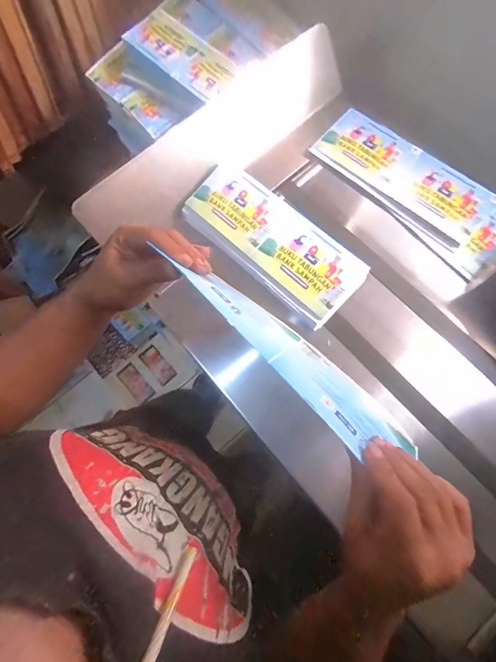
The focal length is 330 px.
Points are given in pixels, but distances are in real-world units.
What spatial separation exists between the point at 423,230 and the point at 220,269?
0.338 metres

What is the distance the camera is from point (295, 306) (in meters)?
0.515

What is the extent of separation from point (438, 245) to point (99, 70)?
0.874 m

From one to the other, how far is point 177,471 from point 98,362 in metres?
1.183

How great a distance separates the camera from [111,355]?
141.7 centimetres

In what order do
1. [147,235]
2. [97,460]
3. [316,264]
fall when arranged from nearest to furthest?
1. [97,460]
2. [147,235]
3. [316,264]

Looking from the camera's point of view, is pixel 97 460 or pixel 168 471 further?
pixel 168 471

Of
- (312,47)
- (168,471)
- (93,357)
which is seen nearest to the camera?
(168,471)

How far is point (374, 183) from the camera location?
1.859 feet

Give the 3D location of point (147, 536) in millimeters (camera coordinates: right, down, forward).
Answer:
(-75, 153, 246)

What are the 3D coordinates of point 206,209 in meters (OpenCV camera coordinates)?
(-0.070, -0.205, 0.558)

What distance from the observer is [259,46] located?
0.781 m

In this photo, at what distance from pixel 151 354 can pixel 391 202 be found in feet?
3.753

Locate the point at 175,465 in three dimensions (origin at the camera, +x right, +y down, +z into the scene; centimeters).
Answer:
(-8.3, 15.2, 37.5)

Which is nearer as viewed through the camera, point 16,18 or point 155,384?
point 16,18

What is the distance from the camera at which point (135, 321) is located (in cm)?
135.4

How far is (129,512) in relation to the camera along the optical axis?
0.829 feet

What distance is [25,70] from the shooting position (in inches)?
33.53

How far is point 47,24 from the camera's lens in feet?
2.663

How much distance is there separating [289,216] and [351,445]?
393mm

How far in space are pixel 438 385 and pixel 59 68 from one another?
1240 mm

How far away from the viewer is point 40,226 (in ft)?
4.790
